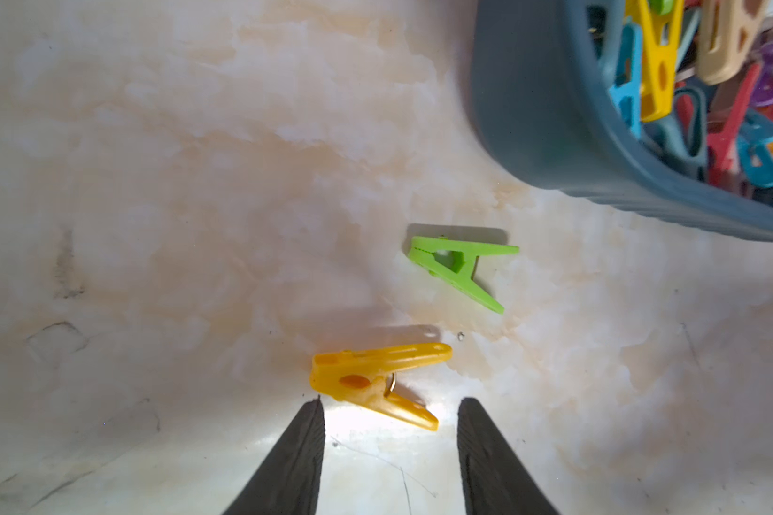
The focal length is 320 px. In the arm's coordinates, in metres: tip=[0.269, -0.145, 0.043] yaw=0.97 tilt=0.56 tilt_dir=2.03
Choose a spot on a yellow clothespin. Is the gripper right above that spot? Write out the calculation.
Yellow clothespin: at (350, 374)
Spot straight below the gripper: (369, 395)
Gap right in the picture ~ -0.006 m
Gap up in the picture ~ 0.008 m
Picture right, in the arm's axes = (cos(yaw), sin(yaw)) = (cos(0.97), sin(0.97)) = (0.565, 0.825)
Picture up, in the arm's axes = (-sin(yaw), cos(yaw)) = (-0.825, 0.565)
Move = gap right * picture right + gap up * picture up = -0.006 * (0.565, 0.825) + 0.008 * (-0.825, 0.565) = (-0.010, 0.000) m
New position = tip + move = (0.269, -0.145) + (-0.010, 0.000) = (0.259, -0.145) m
Length of the move = sqrt((-0.010)**2 + 0.000**2) = 0.010 m
Lined up (within 0.02 m)? 0.010 < 0.02, so yes
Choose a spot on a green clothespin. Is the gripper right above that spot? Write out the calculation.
Green clothespin: at (456, 274)
Spot straight below the gripper: (369, 395)
Gap right in the picture ~ 0.037 m
Gap up in the picture ~ 0.040 m
Picture right, in the arm's axes = (cos(yaw), sin(yaw)) = (cos(0.97), sin(0.97)) = (0.565, 0.825)
Picture up, in the arm's axes = (-sin(yaw), cos(yaw)) = (-0.825, 0.565)
Move = gap right * picture right + gap up * picture up = 0.037 * (0.565, 0.825) + 0.040 * (-0.825, 0.565) = (-0.012, 0.053) m
New position = tip + move = (0.269, -0.145) + (-0.012, 0.053) = (0.257, -0.092) m
Length of the move = sqrt((-0.012)**2 + 0.053**2) = 0.054 m
Lined up (within 0.02 m)? 0.054 >= 0.02, so no
